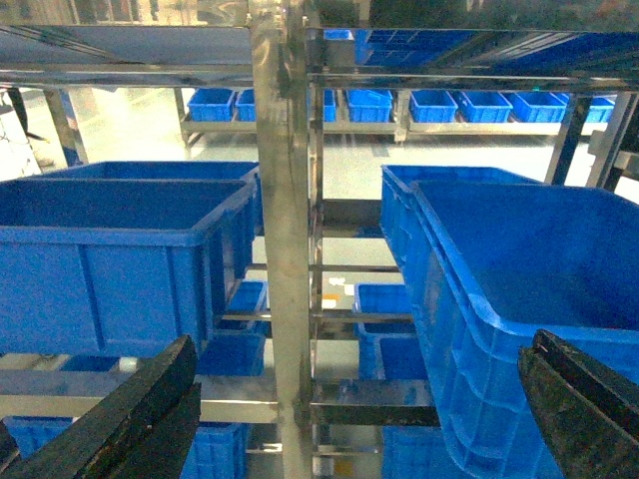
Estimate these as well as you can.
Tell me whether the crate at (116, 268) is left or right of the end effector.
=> Hmm, left.
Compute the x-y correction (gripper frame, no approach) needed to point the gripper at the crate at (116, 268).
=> You'd move 0.252 metres left and 0.187 metres down.
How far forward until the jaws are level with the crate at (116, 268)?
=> Close to 0.314 metres.
